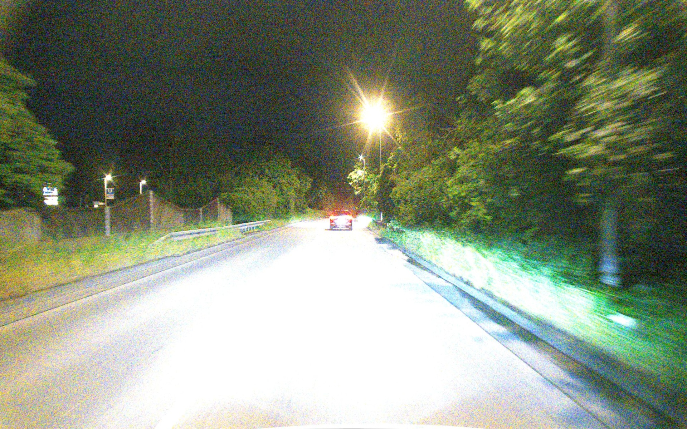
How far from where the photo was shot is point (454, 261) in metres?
13.2

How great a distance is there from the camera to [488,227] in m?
13.4

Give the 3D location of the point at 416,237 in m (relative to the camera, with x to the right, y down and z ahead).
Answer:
(2.32, 0.88, 19.83)

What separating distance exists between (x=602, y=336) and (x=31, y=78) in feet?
41.9

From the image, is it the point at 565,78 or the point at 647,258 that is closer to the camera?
the point at 647,258

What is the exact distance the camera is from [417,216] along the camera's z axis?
59.8ft

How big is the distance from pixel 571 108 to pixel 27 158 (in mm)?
11089

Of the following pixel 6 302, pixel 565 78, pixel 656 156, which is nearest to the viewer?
pixel 656 156

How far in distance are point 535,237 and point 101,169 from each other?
65413 millimetres

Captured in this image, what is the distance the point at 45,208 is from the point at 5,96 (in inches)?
99.0

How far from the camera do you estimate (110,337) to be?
7202mm

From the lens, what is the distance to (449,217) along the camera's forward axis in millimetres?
17947

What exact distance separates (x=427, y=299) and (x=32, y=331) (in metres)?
6.22

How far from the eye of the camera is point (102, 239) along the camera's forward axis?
52.3 ft

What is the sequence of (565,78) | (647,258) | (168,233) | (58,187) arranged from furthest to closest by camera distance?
(168,233) > (58,187) > (565,78) > (647,258)

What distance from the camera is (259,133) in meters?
66.9

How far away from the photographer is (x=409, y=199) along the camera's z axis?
1870 cm

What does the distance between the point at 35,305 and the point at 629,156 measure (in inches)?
352

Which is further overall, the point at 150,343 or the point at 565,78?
the point at 565,78

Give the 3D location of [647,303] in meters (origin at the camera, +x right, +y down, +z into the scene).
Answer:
(2.66, 0.79, 5.16)

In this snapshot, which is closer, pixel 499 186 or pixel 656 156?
pixel 656 156

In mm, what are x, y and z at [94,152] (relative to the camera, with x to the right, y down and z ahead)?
(-29972, -6590, 67899)

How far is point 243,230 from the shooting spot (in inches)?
1310
